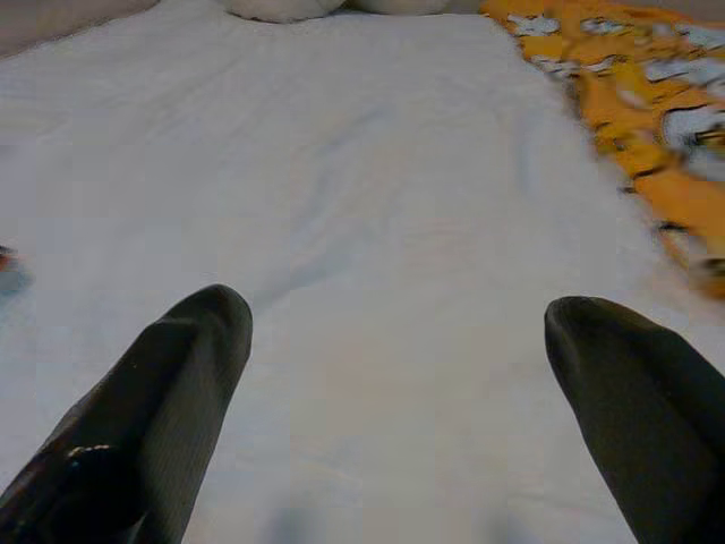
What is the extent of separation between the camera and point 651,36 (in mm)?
821

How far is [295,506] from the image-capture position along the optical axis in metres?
0.195

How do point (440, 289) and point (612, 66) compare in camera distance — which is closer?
point (440, 289)

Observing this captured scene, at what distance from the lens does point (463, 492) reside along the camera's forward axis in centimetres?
20.1

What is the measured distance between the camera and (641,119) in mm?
502

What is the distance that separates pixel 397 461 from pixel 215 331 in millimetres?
155

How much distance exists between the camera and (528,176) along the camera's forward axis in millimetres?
421

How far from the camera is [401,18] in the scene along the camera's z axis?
2.988 feet

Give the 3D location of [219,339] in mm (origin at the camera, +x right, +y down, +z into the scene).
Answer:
(-26, 13, 84)

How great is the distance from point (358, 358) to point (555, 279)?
0.149m

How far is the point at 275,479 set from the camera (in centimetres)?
20.3

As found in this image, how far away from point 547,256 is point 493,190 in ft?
0.308

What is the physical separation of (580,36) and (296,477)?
2.924ft

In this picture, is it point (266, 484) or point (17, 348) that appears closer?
point (266, 484)

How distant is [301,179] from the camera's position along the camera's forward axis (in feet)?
1.321

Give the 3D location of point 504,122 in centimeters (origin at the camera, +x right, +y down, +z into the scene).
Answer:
(16.0, -16.3, 51.7)

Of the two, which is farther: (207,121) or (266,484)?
(207,121)

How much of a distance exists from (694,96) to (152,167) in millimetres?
630

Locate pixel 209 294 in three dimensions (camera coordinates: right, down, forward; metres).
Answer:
(-0.031, 0.005, 0.094)

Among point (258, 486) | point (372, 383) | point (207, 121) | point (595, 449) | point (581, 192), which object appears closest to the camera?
point (595, 449)

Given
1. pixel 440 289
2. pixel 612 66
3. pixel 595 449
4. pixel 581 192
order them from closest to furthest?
pixel 595 449 → pixel 440 289 → pixel 581 192 → pixel 612 66

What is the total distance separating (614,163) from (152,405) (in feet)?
1.567

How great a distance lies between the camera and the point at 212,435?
0.270ft
